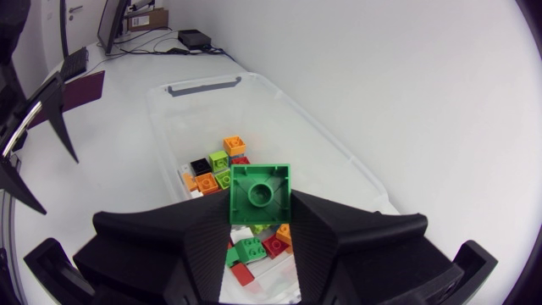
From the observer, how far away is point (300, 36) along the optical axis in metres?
0.51

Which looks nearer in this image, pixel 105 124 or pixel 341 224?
pixel 341 224

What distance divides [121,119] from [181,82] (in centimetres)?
30.2

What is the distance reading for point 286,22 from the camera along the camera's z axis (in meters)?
0.52

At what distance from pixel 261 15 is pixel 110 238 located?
2.459ft

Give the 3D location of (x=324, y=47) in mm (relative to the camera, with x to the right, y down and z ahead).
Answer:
(166, -259, 457)

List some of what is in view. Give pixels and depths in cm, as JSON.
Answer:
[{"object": "container", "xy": [279, 101], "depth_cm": 27.9}]

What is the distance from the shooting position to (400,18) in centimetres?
26.6

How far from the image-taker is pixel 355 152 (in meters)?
0.48

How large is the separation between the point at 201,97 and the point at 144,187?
196 millimetres

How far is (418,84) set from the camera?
29.4 centimetres

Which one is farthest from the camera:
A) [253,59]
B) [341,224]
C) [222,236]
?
[253,59]

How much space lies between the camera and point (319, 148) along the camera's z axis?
23.8 centimetres

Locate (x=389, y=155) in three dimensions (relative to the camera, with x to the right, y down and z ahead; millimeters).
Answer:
(309, 31, 401)

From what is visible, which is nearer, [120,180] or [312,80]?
[120,180]

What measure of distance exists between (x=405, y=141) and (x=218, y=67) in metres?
0.69

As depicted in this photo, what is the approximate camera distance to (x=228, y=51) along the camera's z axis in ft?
2.74

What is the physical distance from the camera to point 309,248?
0.06 meters
